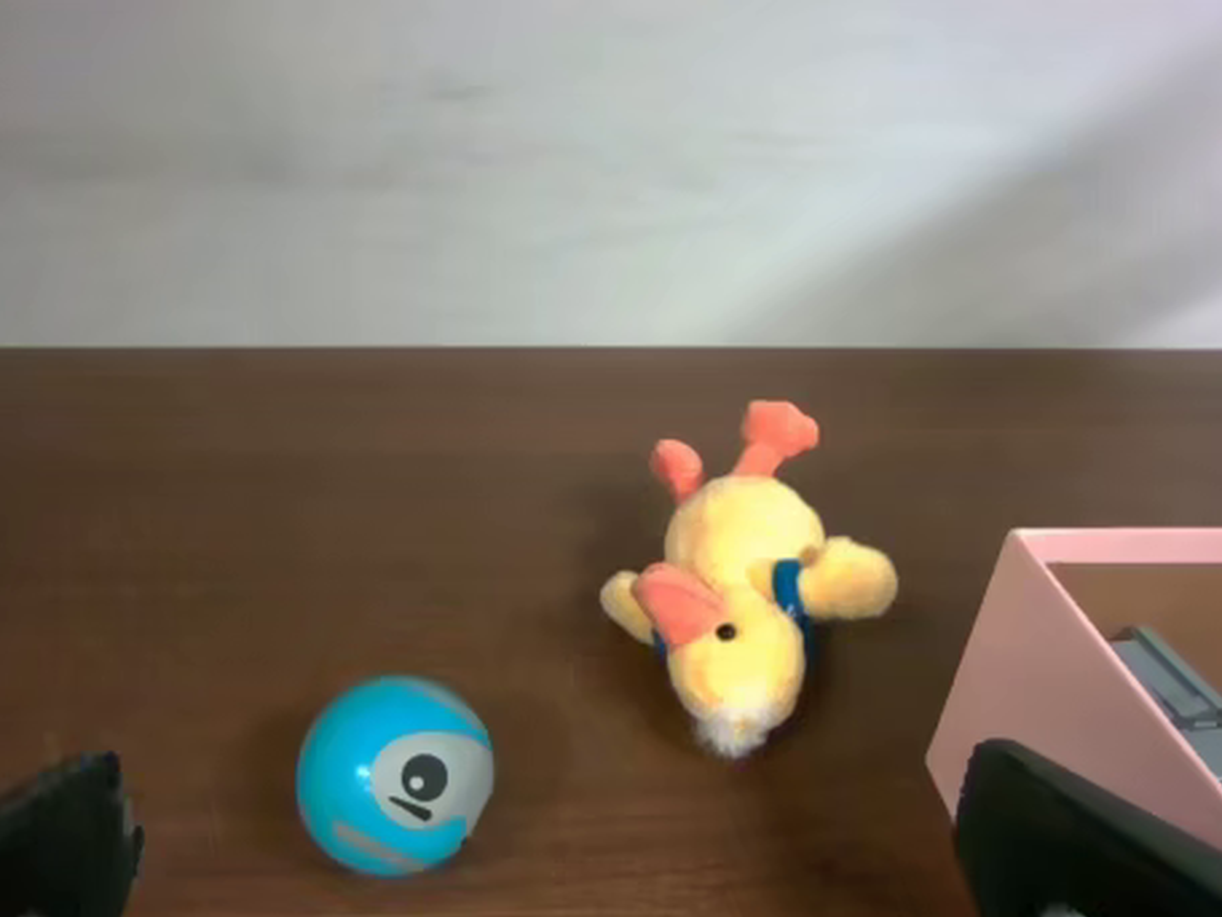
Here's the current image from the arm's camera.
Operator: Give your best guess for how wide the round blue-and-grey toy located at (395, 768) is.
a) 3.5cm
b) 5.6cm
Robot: b
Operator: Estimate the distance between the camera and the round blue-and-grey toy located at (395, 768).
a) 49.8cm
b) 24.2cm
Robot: b
